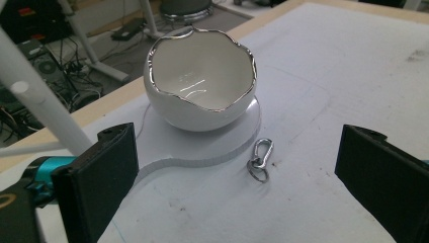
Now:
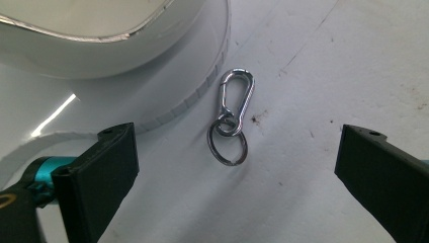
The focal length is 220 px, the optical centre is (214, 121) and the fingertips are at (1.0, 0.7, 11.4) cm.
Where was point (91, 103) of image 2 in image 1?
[185, 147]
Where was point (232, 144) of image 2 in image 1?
[260, 174]
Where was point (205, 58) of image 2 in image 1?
[247, 130]
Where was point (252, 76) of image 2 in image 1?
[272, 141]
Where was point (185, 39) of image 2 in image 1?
[237, 122]
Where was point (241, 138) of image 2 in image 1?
[265, 172]
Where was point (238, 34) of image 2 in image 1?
[265, 123]
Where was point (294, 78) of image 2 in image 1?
[297, 145]
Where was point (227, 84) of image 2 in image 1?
[258, 146]
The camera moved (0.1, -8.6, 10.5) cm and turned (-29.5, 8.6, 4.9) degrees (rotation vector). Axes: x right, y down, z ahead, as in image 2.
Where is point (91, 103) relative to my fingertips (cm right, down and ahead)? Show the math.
Match in image 1: (185, 147)
Lens distortion: small
With the camera's turn undone = (185, 147) rotated by (29.5, -8.6, -4.9) degrees = (144, 32)
Parallax in y = 32 - 103 = -71 px
Pixels from centre = 32 - 121 = -89 px
Depth = (focal length * move down - pixels from centre * move ahead) / parallax = (220 * (-8.6) - (-89) * 10.5) / (-71) = (-1892 - (-934.5)) / (-71) = -957.5 / (-71) = 13.5 cm
Right of the camera = (x - centre x) * depth / focal length = (91 - 214) * 13.5 / 220 = -7.5 cm
Down from the camera = (y - centre y) * depth / focal length = (103 - 121) * 13.5 / 220 = -1.1 cm
Offset = (right, down, depth) - fingertips = (-7.5, -1.1, 13.5) - (1.0, 0.7, 11.4) = (-8.5, -1.8, 2.1) cm
Between the fingers? no
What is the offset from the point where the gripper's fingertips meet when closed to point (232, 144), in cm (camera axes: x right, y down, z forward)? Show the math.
Match in image 1: (260, 174)
Lens distortion: small
With the camera's turn undone = (260, 174) rotated by (29.5, -8.6, -4.9) degrees = (225, 55)
Parallax in y = 55 - 144 = -89 px
Pixels from centre = 55 - 121 = -66 px
Depth = (focal length * move down - pixels from centre * move ahead) / parallax = (220 * (-8.6) - (-66) * 10.5) / (-89) = (-1892 - (-693)) / (-89) = -1199 / (-89) = 13.5 cm
Right of the camera = (x - centre x) * depth / focal length = (232 - 214) * 13.5 / 220 = 1.1 cm
Down from the camera = (y - centre y) * depth / focal length = (144 - 121) * 13.5 / 220 = 1.4 cm
Offset = (right, down, depth) - fingertips = (1.1, 1.4, 13.5) - (1.0, 0.7, 11.4) = (0.1, 0.7, 2.1) cm
Between the fingers? no
